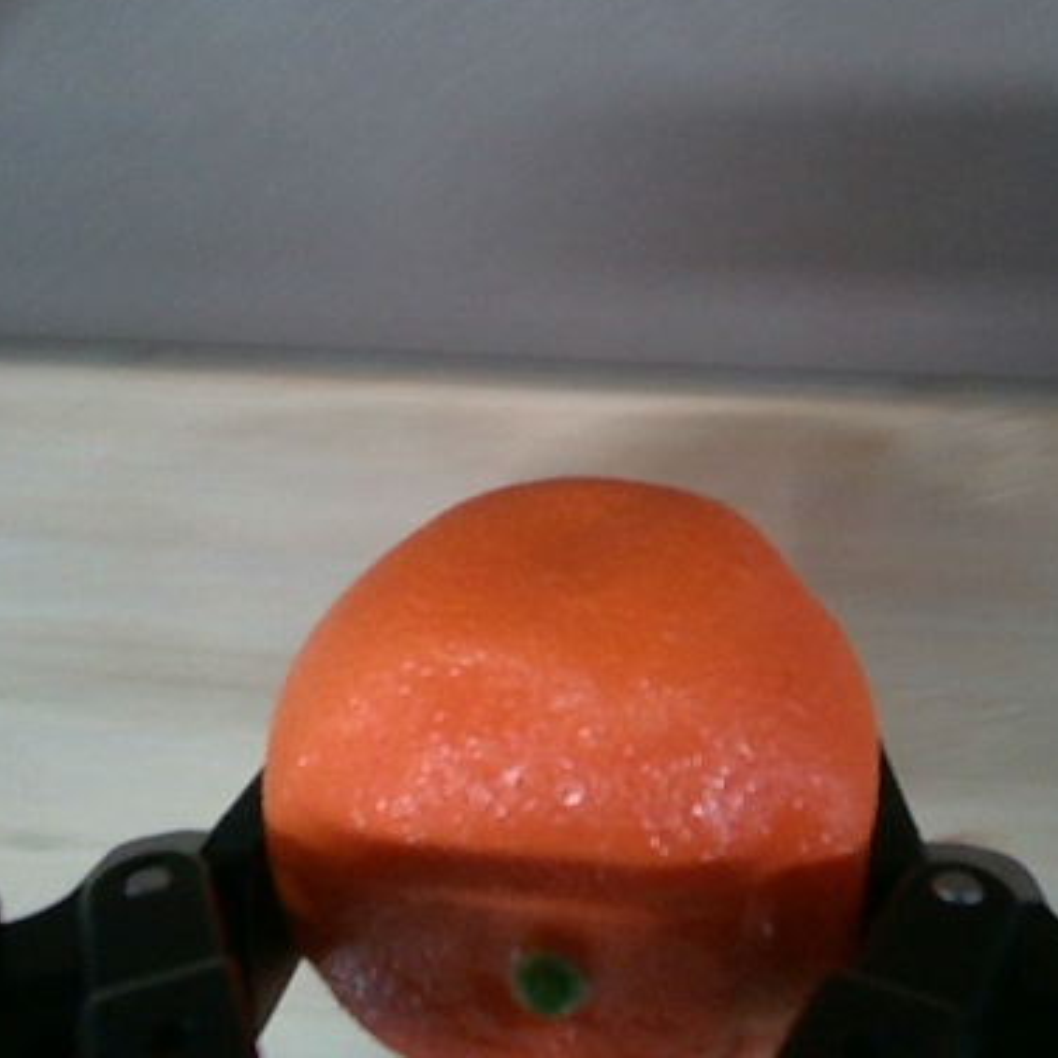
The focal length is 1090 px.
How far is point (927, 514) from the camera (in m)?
0.188
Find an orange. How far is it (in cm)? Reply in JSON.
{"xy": [573, 756], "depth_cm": 10.3}
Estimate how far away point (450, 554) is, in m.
0.116
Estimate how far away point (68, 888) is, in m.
0.235
